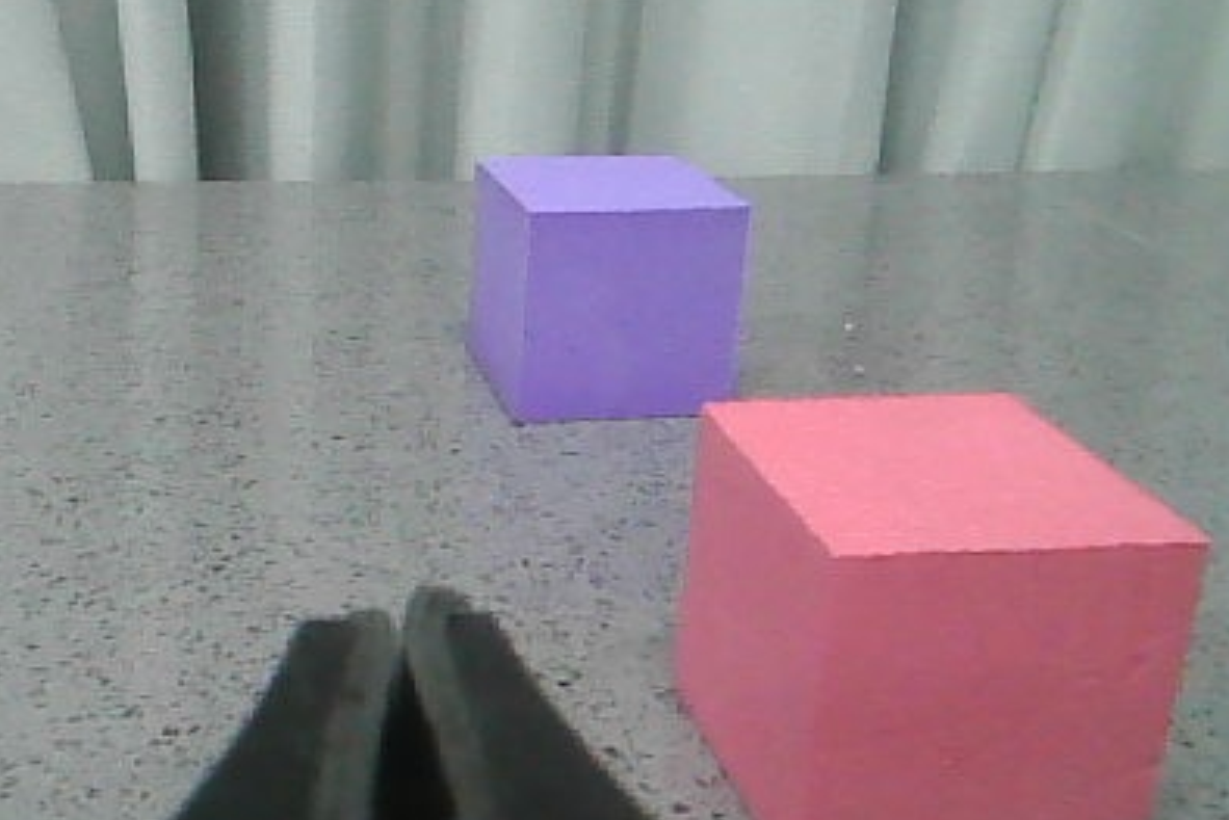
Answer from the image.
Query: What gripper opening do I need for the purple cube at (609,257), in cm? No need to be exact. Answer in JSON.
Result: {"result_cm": 8}
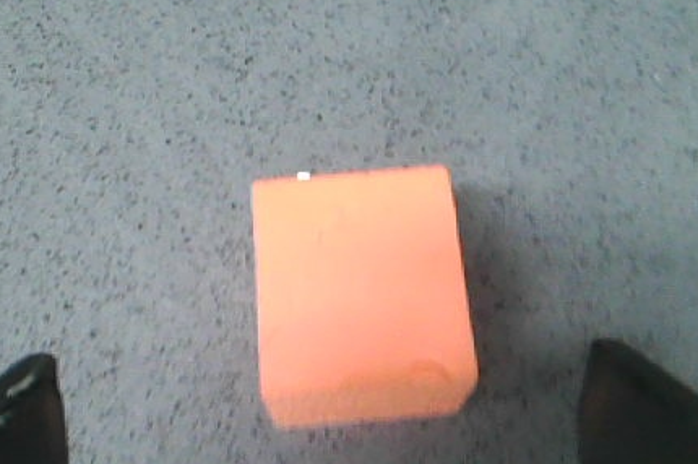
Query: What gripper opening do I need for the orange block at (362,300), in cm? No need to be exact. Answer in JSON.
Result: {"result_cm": 6}
